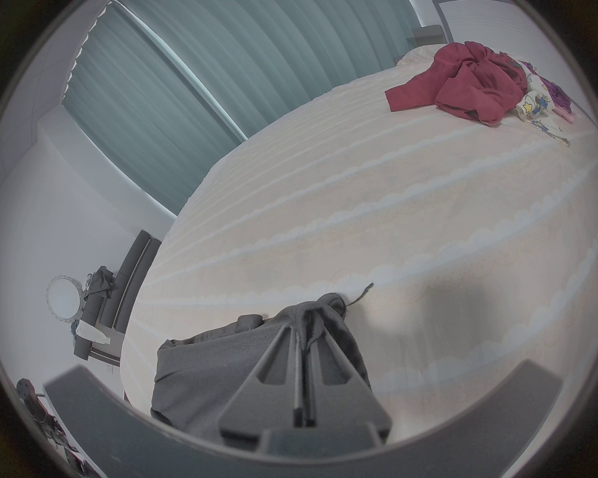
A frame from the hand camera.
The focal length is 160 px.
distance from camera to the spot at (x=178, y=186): 1.618 meters
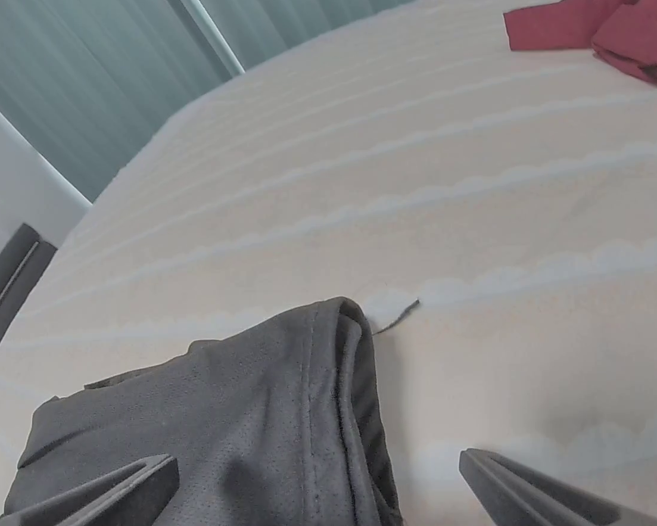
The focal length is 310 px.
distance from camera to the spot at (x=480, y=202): 0.169 meters
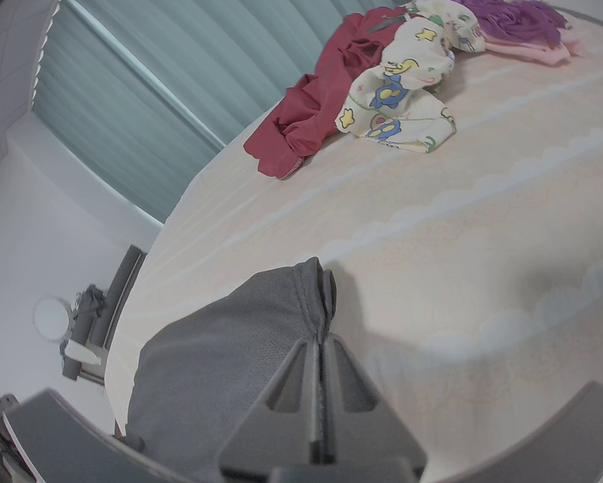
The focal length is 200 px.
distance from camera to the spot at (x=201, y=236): 0.386 meters
